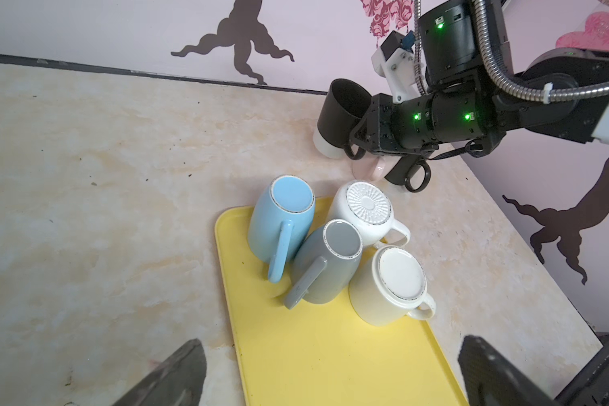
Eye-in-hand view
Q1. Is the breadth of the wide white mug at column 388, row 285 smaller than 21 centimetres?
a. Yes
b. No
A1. a. Yes

